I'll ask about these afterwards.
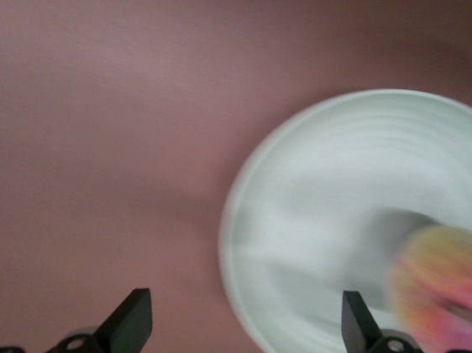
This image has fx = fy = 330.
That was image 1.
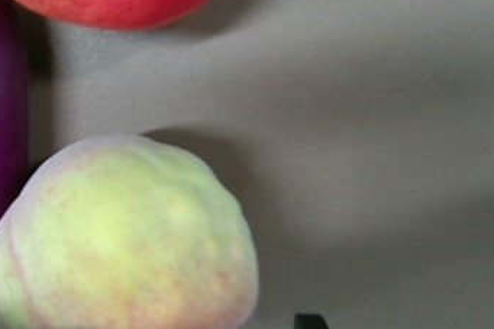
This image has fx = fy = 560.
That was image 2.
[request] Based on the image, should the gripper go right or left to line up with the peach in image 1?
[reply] Right.
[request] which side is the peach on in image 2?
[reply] Left.
